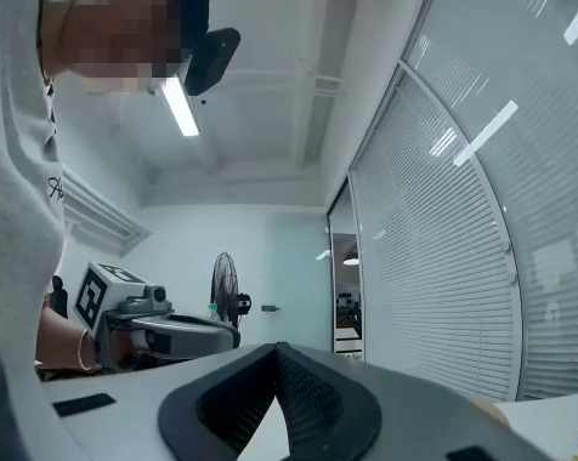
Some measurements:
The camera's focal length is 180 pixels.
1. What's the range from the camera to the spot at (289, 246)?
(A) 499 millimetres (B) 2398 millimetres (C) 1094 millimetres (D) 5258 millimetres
B
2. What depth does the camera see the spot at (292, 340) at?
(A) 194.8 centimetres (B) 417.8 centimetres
A
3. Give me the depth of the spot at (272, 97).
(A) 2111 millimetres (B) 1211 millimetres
A
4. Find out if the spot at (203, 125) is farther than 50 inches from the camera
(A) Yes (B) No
A
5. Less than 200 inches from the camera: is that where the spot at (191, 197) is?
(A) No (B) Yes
B
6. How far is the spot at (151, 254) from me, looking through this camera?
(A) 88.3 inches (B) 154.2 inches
A
